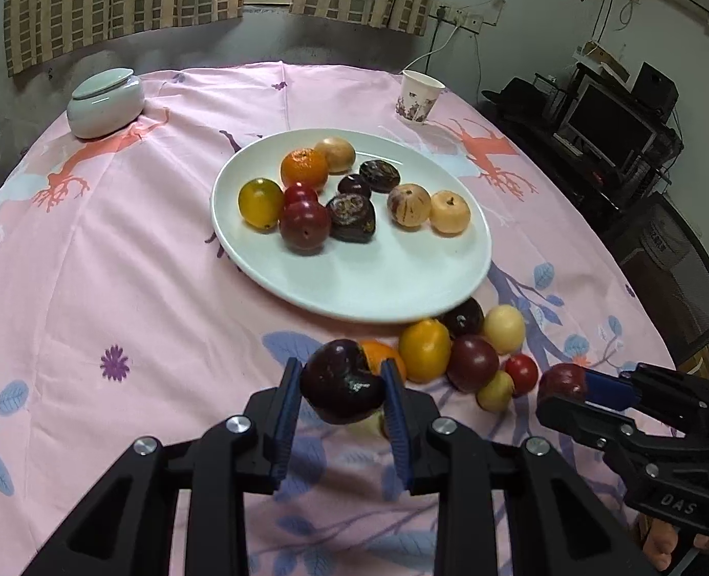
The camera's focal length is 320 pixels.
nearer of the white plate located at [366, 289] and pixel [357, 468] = pixel [357, 468]
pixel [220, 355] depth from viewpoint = 7.6 inches
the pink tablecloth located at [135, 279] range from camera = 8.2 inches
